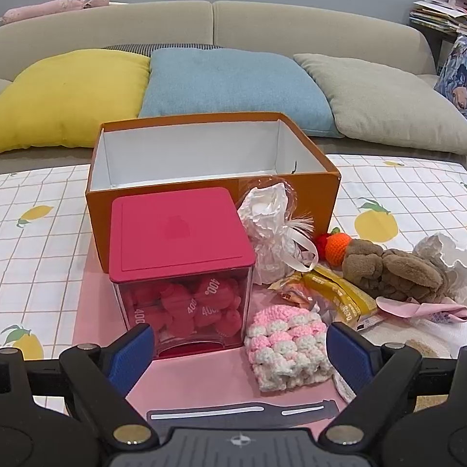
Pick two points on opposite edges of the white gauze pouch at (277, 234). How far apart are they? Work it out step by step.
Physical size ≈ 9.8 cm
Opposite edges: (267, 186), (287, 274)
Apparent size = √((287 - 267)² + (274 - 186)²) = 90 px
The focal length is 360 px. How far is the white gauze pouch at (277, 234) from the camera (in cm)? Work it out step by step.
Depth = focal length × physical size / apparent size = 360 × 9.8 / 90 = 39.2 cm
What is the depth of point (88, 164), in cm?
63.4
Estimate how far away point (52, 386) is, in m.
0.085
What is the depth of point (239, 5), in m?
1.182
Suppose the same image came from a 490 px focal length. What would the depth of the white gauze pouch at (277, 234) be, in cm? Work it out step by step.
Depth = focal length × physical size / apparent size = 490 × 9.8 / 90 = 53.4 cm
